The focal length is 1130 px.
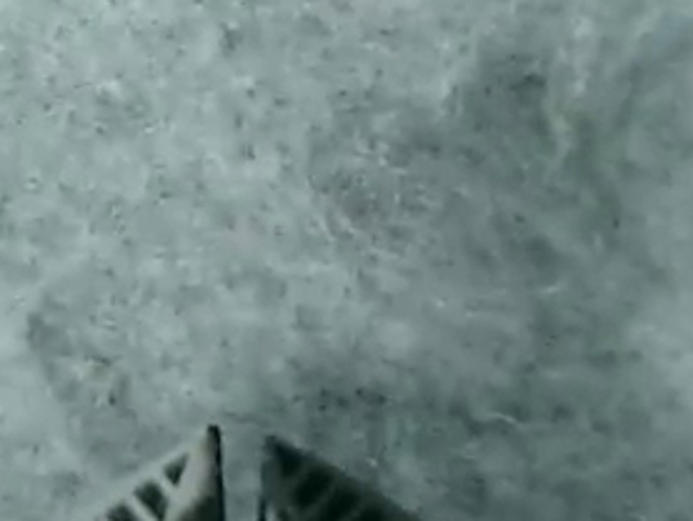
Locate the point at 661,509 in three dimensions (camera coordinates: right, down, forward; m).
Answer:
(0.040, 0.032, 0.143)

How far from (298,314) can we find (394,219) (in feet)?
0.060

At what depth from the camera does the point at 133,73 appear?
0.156 metres

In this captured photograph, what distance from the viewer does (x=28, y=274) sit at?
14.9cm

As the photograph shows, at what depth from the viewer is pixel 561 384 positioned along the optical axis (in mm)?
147

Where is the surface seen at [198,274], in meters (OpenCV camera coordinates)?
(-0.019, 0.002, 0.149)

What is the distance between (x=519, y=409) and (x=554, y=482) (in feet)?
0.034

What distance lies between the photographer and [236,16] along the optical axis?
0.521ft

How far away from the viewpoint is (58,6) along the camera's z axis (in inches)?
6.24

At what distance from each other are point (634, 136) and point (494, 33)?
24 mm

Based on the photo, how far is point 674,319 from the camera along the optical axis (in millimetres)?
149

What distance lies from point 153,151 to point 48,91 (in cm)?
1.7

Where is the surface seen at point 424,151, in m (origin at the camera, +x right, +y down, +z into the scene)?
(0.011, -0.015, 0.154)

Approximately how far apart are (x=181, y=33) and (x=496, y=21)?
44mm

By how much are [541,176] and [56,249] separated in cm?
6.5

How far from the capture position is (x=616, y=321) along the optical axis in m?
0.149

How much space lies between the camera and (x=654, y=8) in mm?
160

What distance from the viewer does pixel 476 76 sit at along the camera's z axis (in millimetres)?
159
